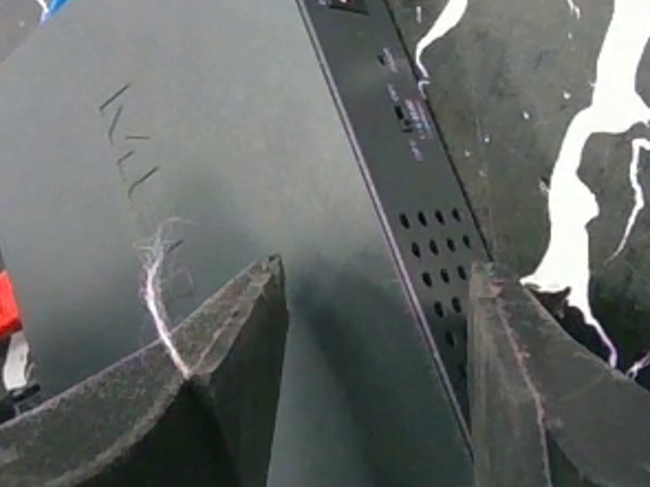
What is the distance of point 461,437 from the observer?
5.55 inches

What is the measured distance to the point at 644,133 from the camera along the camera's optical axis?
5.67 inches

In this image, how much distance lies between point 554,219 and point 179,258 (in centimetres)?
6.7

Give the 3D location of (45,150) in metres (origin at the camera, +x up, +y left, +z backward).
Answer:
(0.019, 0.056, -0.197)

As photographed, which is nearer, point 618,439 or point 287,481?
point 618,439

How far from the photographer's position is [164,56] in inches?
6.85

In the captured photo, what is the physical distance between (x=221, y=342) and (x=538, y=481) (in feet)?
0.151

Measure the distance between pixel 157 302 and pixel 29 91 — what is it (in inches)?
2.16

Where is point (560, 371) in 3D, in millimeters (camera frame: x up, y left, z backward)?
(-13, -24, -96)

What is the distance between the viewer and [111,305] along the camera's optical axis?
18.8cm

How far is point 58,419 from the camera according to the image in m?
0.088

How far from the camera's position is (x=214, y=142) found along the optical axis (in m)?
0.168

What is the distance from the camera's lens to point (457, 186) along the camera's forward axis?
6.48 inches

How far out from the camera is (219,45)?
16.5 cm

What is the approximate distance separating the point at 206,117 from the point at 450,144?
1.70 inches

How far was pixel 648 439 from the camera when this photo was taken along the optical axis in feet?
0.255

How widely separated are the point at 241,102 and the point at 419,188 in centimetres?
3.4

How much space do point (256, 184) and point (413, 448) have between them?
5.0cm

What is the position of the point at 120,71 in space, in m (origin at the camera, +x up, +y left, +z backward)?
(0.032, 0.038, -0.182)

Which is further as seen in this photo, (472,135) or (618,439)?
(472,135)
